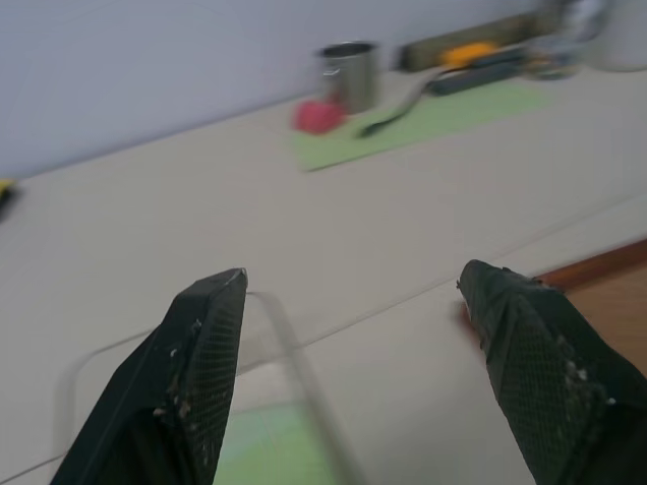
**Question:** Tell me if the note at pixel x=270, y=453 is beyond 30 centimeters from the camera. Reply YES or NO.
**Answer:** NO

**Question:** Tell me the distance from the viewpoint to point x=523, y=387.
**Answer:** 7.3 centimeters

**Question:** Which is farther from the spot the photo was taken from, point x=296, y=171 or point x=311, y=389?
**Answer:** Point x=296, y=171

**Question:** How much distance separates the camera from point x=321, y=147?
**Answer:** 45.6 centimeters

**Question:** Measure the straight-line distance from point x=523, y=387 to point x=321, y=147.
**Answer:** 40.7 centimeters

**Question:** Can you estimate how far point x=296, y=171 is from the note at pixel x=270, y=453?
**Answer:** 29.1 centimeters

